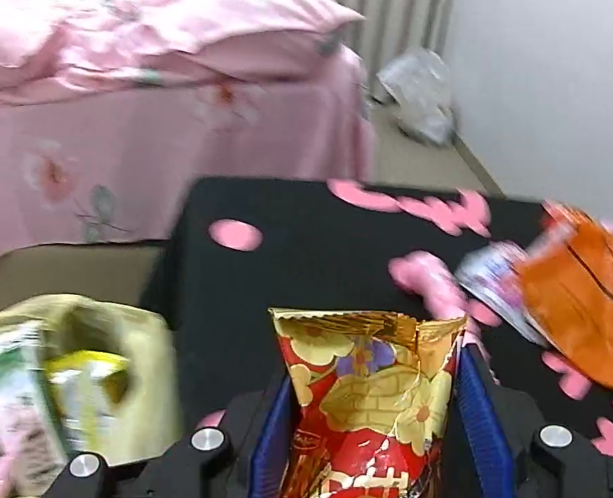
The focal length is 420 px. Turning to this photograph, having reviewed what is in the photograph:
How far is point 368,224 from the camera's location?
0.434 metres

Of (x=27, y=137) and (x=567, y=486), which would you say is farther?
(x=27, y=137)

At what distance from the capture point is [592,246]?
1.086 ft

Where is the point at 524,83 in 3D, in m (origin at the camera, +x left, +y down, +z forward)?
(-0.771, -0.618, 1.311)

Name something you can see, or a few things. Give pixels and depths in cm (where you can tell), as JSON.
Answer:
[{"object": "orange packet", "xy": [588, 299], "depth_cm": 31.3}, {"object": "trash bag", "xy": [37, 403], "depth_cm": 25.9}, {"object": "red-and-gold wrapper", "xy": [368, 437], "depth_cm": 9.9}, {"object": "small pale wrapper", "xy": [485, 272], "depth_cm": 36.5}, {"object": "counter", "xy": [271, 299]}]

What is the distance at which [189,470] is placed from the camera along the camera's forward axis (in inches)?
2.74

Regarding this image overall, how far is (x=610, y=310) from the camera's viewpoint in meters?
0.307

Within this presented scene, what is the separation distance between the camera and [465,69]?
1.812 meters

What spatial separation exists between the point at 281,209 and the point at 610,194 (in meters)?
0.945

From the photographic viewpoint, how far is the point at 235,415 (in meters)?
0.091

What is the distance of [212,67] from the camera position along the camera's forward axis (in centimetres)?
52.6

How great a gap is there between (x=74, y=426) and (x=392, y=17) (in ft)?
7.751

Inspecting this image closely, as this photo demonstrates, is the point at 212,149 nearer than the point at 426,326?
No

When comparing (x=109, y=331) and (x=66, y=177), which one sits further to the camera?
(x=66, y=177)

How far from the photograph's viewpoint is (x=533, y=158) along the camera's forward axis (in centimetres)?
127.9

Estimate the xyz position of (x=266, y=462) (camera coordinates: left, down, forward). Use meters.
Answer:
(0.010, 0.044, 0.080)

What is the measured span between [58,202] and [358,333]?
686 millimetres

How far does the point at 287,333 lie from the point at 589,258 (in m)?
0.342
